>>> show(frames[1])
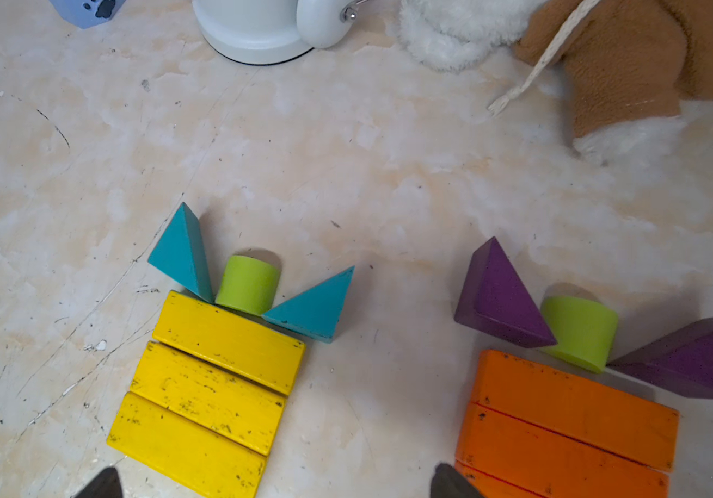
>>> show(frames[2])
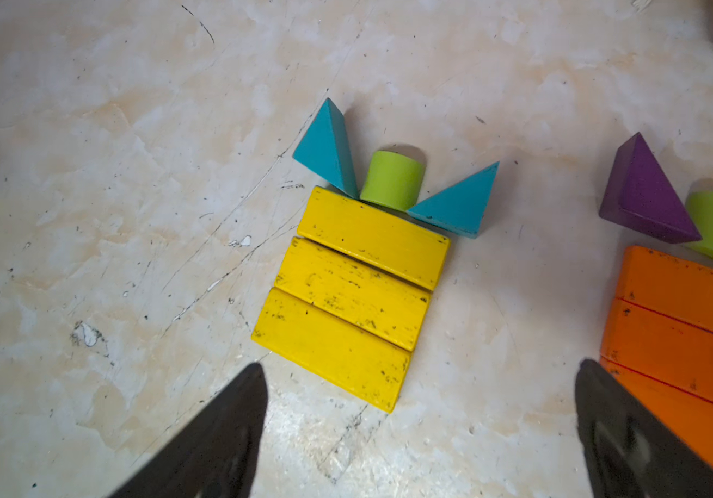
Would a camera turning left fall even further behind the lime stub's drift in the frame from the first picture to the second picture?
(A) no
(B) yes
(B)

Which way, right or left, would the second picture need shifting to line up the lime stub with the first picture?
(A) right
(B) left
(B)

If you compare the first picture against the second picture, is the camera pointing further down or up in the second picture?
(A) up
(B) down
(B)

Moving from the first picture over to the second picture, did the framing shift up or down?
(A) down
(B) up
(A)

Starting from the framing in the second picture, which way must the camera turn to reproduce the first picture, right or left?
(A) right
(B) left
(A)

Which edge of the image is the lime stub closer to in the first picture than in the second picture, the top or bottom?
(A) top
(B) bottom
(B)

